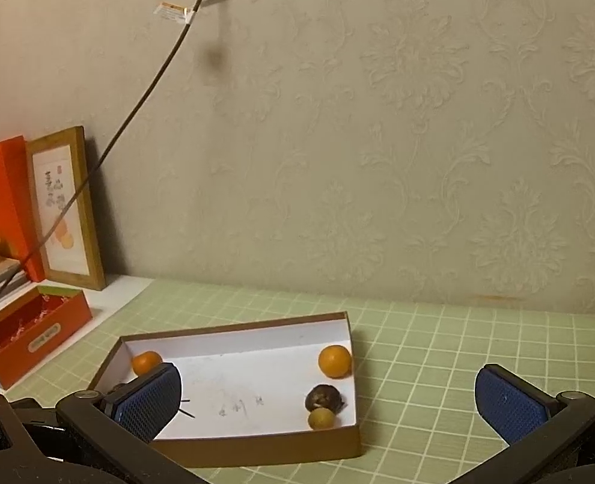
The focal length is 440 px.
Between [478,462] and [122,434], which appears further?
[478,462]

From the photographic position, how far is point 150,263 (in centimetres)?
91.5

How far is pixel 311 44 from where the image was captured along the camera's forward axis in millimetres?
591

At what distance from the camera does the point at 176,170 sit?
790 millimetres

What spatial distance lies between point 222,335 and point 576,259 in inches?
19.60

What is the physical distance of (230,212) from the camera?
2.520 ft

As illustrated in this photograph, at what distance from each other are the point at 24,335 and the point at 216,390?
0.367m

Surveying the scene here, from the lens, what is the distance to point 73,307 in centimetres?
73.4

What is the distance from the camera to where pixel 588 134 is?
18.30 inches

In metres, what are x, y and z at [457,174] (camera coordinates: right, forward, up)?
(0.211, 0.570, 0.092)

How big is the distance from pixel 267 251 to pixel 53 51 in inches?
26.31

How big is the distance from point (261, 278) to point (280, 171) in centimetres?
20.2

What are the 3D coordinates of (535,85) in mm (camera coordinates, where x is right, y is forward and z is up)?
(290, 476, 198)

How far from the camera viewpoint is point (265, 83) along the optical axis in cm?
64.7

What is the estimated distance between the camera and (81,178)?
2.756 feet

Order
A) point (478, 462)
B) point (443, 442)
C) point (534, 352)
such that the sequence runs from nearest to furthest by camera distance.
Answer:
1. point (478, 462)
2. point (443, 442)
3. point (534, 352)

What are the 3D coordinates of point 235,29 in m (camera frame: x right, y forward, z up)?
(-0.098, 0.630, 0.325)

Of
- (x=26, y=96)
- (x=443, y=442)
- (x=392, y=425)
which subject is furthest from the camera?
(x=26, y=96)

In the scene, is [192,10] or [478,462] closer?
[478,462]

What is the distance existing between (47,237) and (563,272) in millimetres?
967

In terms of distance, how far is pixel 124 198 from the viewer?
88.2 cm

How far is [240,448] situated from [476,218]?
1.376ft

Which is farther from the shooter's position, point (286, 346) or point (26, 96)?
point (26, 96)
